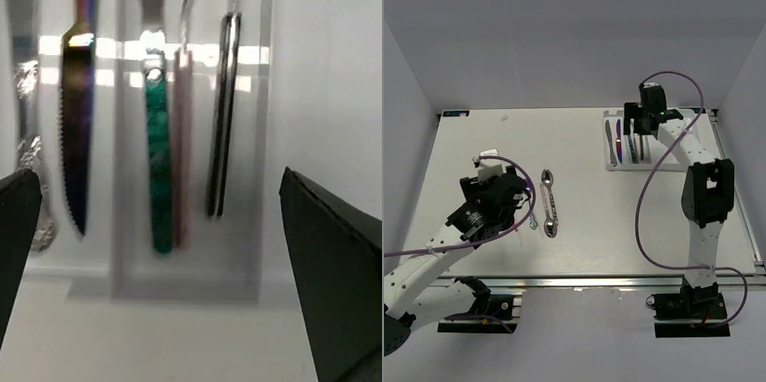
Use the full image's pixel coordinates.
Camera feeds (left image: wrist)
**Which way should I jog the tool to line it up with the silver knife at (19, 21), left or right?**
Left.

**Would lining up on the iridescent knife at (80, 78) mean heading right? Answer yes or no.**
No.

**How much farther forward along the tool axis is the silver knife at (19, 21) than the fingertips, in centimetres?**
13.5 centimetres.

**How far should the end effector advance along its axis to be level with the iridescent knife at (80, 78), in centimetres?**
11.0 centimetres.

